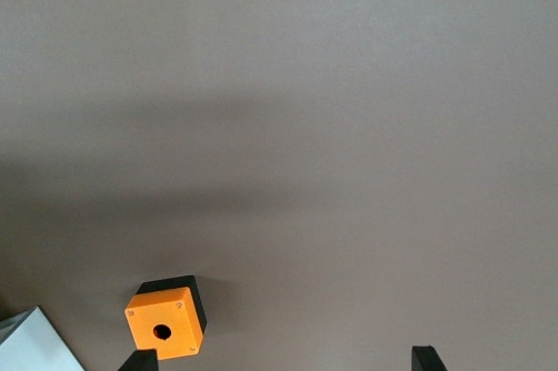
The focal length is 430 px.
Query: Does the orange box at pixel (x=163, y=312) surpass 5 centimeters in width? Reply YES or NO.
Result: YES
Query: I want to know how far the orange box at pixel (x=163, y=312) is from the camera.
Result: 51.2 centimeters
